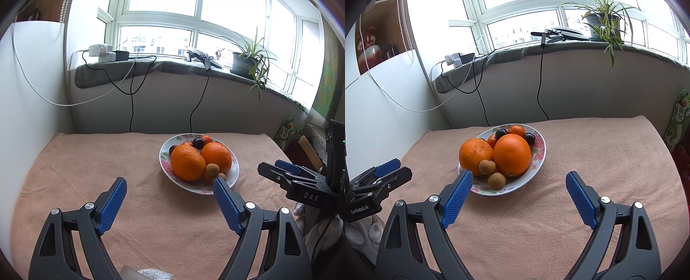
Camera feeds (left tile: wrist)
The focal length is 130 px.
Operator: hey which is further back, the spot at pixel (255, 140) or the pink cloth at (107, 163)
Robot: spot at pixel (255, 140)
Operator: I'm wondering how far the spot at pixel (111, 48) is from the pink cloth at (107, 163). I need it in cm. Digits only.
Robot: 41.1
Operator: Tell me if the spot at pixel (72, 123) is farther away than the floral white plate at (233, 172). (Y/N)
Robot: Y
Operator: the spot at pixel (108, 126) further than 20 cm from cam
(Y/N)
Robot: Y
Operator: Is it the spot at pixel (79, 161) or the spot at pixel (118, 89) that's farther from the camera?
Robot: spot at pixel (118, 89)
